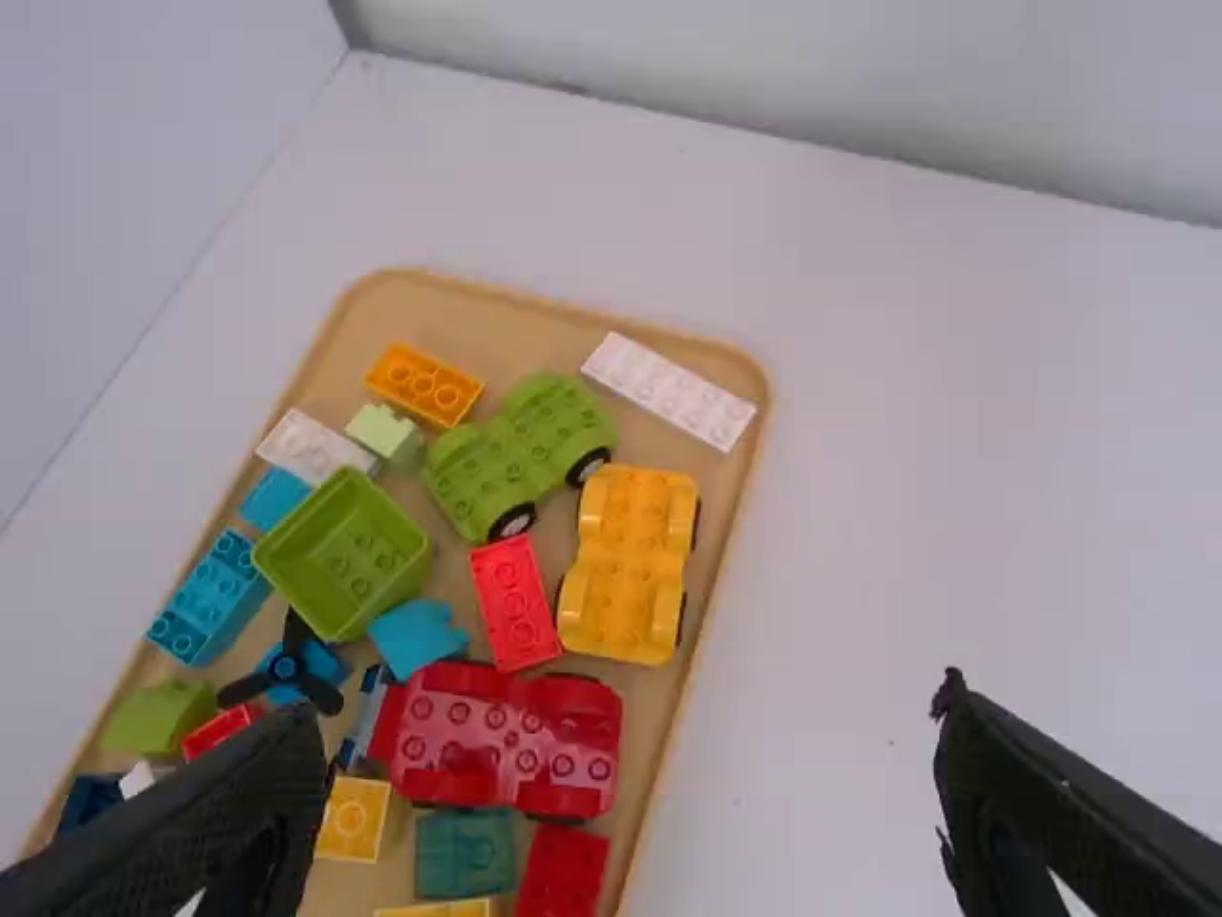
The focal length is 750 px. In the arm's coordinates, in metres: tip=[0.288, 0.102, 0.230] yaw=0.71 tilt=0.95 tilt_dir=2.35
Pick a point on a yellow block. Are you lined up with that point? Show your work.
Yellow block: pixel (354, 822)
Going straight down, the gripper lands at: (681, 823)
Offset right in the picture ~ -0.140 m
Offset up in the picture ~ 0.000 m
Picture right, in the arm's axes = (cos(yaw), sin(yaw)) = (cos(0.71), sin(0.71)) = (0.758, 0.652)
Picture up, in the arm's axes = (-sin(yaw), cos(yaw)) = (-0.652, 0.758)
Move = offset right * picture right + offset up * picture up = -0.140 * (0.758, 0.652) + 0.000 * (-0.652, 0.758) = (-0.106, -0.091) m
Goal = tip + move = (0.288, 0.102) + (-0.106, -0.091) = (0.182, 0.011) m
Length of the move = sqrt((-0.106)**2 + (-0.091)**2) = 0.140 m
Lined up (within 0.02 m)? 0.140 >= 0.02, so no
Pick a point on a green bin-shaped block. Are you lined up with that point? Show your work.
Green bin-shaped block: pixel (346, 556)
Going straight down, the gripper lands at: (681, 823)
Offset right in the picture ~ -0.160 m
Offset up in the picture ~ 0.118 m
Picture right, in the arm's axes = (cos(yaw), sin(yaw)) = (cos(0.71), sin(0.71)) = (0.758, 0.652)
Picture up, in the arm's axes = (-sin(yaw), cos(yaw)) = (-0.652, 0.758)
Move = offset right * picture right + offset up * picture up = -0.160 * (0.758, 0.652) + 0.118 * (-0.652, 0.758) = (-0.198, -0.015) m
Goal = tip + move = (0.288, 0.102) + (-0.198, -0.015) = (0.090, 0.087) m
Length of the move = sqrt((-0.198)**2 + (-0.015)**2) = 0.199 m
Lined up (within 0.02 m)? 0.199 >= 0.02, so no
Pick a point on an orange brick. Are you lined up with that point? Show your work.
Orange brick: pixel (424, 386)
Going straight down, the gripper lands at: (681, 823)
Offset right in the picture ~ -0.133 m
Offset up in the picture ~ 0.215 m
Picture right, in the arm's axes = (cos(yaw), sin(yaw)) = (cos(0.71), sin(0.71)) = (0.758, 0.652)
Picture up, in the arm's axes = (-sin(yaw), cos(yaw)) = (-0.652, 0.758)
Move = offset right * picture right + offset up * picture up = -0.133 * (0.758, 0.652) + 0.215 * (-0.652, 0.758) = (-0.241, 0.076) m
Goal = tip + move = (0.288, 0.102) + (-0.241, 0.076) = (0.047, 0.178) m
Length of the move = sqrt((-0.241)**2 + 0.076**2) = 0.253 m
Lined up (within 0.02 m)? 0.253 >= 0.02, so no
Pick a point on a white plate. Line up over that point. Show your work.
White plate: pixel (669, 394)
Going straight down, the gripper lands at: (681, 823)
Offset right in the picture ~ 0.000 m
Offset up in the picture ~ 0.211 m
Picture right, in the arm's axes = (cos(yaw), sin(yaw)) = (cos(0.71), sin(0.71)) = (0.758, 0.652)
Picture up, in the arm's axes = (-sin(yaw), cos(yaw)) = (-0.652, 0.758)
Move = offset right * picture right + offset up * picture up = 0.000 * (0.758, 0.652) + 0.211 * (-0.652, 0.758) = (-0.138, 0.160) m
Goal = tip + move = (0.288, 0.102) + (-0.138, 0.160) = (0.150, 0.262) m
Length of the move = sqrt((-0.138)**2 + 0.160**2) = 0.211 m
Already lined up (within 0.02 m)? 0.211 >= 0.02, so no
